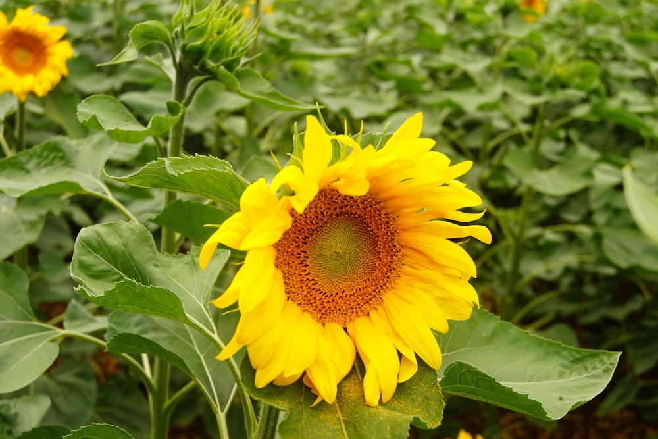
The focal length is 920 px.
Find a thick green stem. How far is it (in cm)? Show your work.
Position in the image: (174, 153)
Edges: (166, 251), (182, 67)
Apparent size = √((182 − 166)² + (251 − 67)²) = 185 px
Physical size ≈ 16.1 cm
Distance from the camera = focal length × physical size ÷ apparent size = 920 × 16.1 ÷ 185 = 80.1 cm
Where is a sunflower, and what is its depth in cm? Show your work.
Position in the image: (351, 263)
Edges: (256, 386), (440, 153)
Apparent size = √((440 − 256)² + (386 − 153)²) = 297 px
Physical size ≈ 20.1 cm
Distance from the camera = focal length × physical size ÷ apparent size = 920 × 20.1 ÷ 297 = 62.3 cm
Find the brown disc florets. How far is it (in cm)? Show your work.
Position in the image: (339, 257)
Edges: (314, 317), (366, 193)
Apparent size = √((366 − 314)² + (317 − 193)²) = 134 px
Physical size ≈ 9.4 cm
Distance from the camera = focal length × physical size ÷ apparent size = 920 × 9.4 ÷ 134 = 64.5 cm
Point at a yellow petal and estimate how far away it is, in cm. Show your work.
Position in the image: (377, 352)
Edges: (360, 317), (395, 390)
Apparent size = √((395 − 360)² + (390 − 317)²) = 81 px
Physical size ≈ 5.5 cm
Distance from the camera = focal length × physical size ÷ apparent size = 920 × 5.5 ÷ 81 = 62.5 cm
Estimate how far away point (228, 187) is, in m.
0.620
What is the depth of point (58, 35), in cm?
117.2
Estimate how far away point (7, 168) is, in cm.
84.8
